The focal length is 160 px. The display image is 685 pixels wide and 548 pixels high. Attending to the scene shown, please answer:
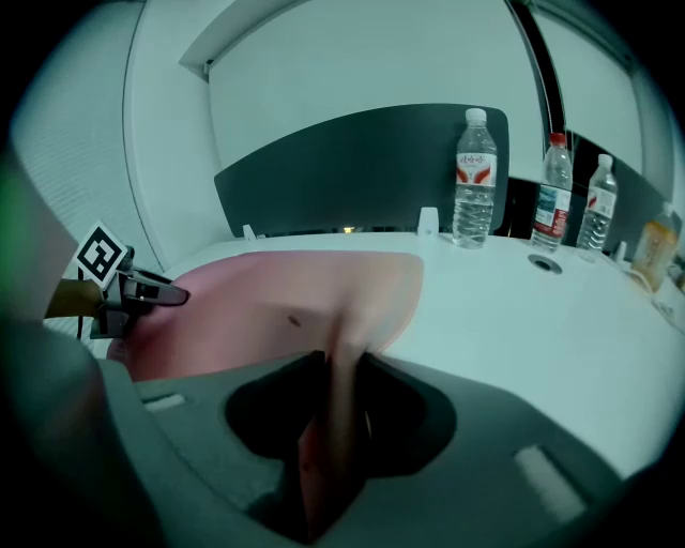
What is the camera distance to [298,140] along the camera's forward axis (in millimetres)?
292

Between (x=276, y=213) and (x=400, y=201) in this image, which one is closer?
(x=400, y=201)

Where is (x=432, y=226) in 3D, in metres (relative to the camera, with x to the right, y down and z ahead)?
(0.180, -0.090, 0.296)

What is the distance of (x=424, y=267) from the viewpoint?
0.212 m

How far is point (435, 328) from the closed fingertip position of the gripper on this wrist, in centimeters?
9.1

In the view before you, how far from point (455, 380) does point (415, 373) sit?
35 mm

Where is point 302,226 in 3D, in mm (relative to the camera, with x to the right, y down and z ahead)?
(-111, -120, 418)

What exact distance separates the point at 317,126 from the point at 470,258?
37.9 cm

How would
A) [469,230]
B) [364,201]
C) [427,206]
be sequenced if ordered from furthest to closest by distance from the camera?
[364,201]
[427,206]
[469,230]

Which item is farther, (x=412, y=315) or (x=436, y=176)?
(x=436, y=176)

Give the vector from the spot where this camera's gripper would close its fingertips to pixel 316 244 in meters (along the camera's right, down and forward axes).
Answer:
(-0.055, -0.113, 0.252)

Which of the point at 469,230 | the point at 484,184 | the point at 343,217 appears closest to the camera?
the point at 484,184

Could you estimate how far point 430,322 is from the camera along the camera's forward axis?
0.439 feet

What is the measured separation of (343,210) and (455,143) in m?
0.262

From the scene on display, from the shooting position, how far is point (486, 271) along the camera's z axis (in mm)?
183

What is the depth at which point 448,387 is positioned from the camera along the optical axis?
0.092 m

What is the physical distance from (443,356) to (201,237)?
3.036 ft

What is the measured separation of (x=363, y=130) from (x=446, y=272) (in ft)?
0.952

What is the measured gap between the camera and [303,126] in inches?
16.58

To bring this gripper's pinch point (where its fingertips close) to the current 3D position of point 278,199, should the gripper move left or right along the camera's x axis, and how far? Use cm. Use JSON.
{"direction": "left", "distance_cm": 16.5}

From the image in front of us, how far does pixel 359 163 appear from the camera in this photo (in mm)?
285

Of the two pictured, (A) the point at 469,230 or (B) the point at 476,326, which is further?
(A) the point at 469,230

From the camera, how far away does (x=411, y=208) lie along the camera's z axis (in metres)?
0.301

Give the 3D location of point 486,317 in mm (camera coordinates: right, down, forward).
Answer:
(139, 45, 124)

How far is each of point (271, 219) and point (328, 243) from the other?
219 millimetres

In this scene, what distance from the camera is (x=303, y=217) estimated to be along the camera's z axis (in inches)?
15.81
